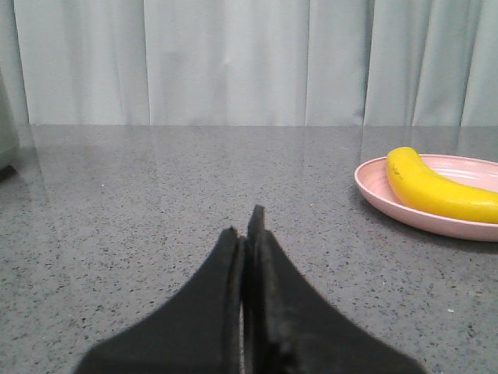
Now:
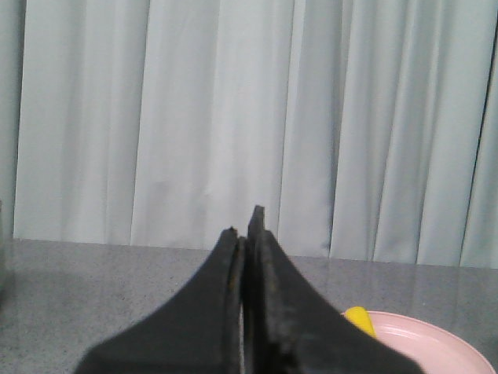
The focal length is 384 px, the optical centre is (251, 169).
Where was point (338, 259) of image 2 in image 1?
[374, 126]
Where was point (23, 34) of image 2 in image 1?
out of view
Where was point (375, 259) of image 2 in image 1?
[414, 124]
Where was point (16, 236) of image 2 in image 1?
[31, 122]
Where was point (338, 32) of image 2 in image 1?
out of view
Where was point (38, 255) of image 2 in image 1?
[56, 135]
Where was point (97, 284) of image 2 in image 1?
[118, 153]
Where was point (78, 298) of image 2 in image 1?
[99, 163]
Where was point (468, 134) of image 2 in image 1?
out of view
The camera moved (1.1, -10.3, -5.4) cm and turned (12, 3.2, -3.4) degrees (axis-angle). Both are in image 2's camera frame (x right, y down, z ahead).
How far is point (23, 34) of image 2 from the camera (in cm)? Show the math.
Same point in image 1: out of view, so can't triangulate
Depth by eye ≈ 78.0 cm
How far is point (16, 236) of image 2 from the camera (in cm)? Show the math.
Same point in image 1: (31, 122)
Lens distortion: small
Corrected for the turn = (31, 122) rotated by (-12, -3.2, 3.4) degrees = (4, 189)
Shift in y = 189 - 236 = -47 px
Pixels from centre = 189 - 169 = 20 px
Depth = (focal length · move down - pixels from centre · move ahead) / shift = (384 · (-10.3) - 20 · (-5.4)) / (-47) = (-3955.2 - (-108)) / (-47) = -3847.2 / (-47) = 81.9 cm
